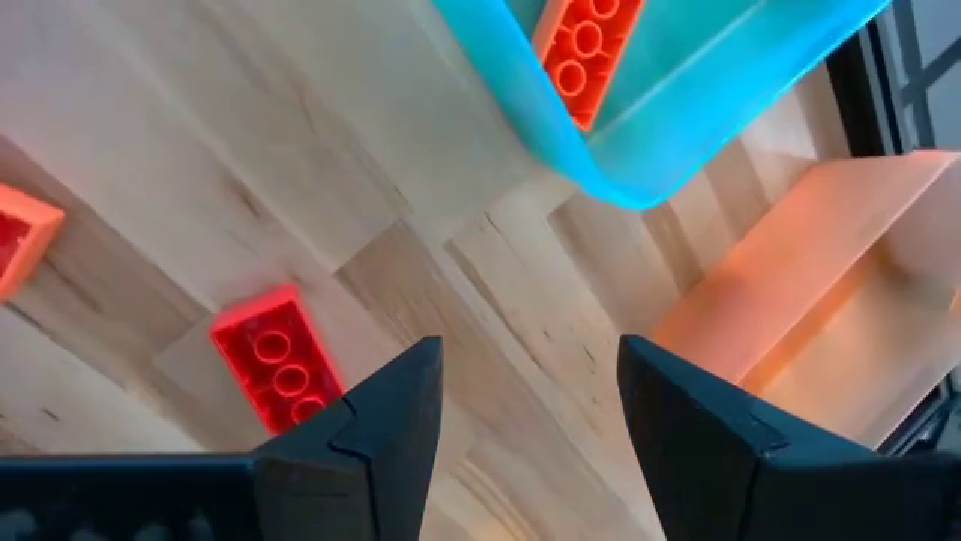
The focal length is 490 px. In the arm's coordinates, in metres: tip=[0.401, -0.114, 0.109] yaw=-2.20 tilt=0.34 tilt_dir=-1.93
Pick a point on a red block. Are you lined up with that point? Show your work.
Red block: at (265, 337)
Spot straight below the gripper: (428, 246)
Offset right in the image ~ -0.067 m
Offset up in the image ~ -0.025 m
Image right, in the arm's axes = (cos(yaw), sin(yaw)) = (cos(-2.20), sin(-2.20)) = (-0.589, -0.808)
Image up, in the arm's axes = (-sin(yaw), cos(yaw)) = (0.808, -0.589)
Move = offset right * image right + offset up * image up = -0.067 * (-0.589, -0.808) + (-0.025) * (0.808, -0.589) = (0.019, 0.069) m
Goal = tip + move = (0.401, -0.114) + (0.019, 0.069) = (0.420, -0.045) m
Length of the move = sqrt(0.019**2 + 0.069**2) = 0.072 m
Lined up (within 0.02 m)? 0.072 >= 0.02, so no
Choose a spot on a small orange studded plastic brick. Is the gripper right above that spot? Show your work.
Small orange studded plastic brick: at (586, 27)
Spot straight below the gripper: (428, 246)
Offset right in the image ~ 0.060 m
Offset up in the image ~ 0.088 m
Image right, in the arm's axes = (cos(yaw), sin(yaw)) = (cos(-2.20), sin(-2.20)) = (-0.589, -0.808)
Image up, in the arm's axes = (-sin(yaw), cos(yaw)) = (0.808, -0.589)
Move = offset right * image right + offset up * image up = 0.060 * (-0.589, -0.808) + 0.088 * (0.808, -0.589) = (0.036, -0.100) m
Goal = tip + move = (0.401, -0.114) + (0.036, -0.100) = (0.437, -0.214) m
Length of the move = sqrt(0.036**2 + (-0.100)**2) = 0.106 m
Lined up (within 0.02 m)? 0.106 >= 0.02, so no
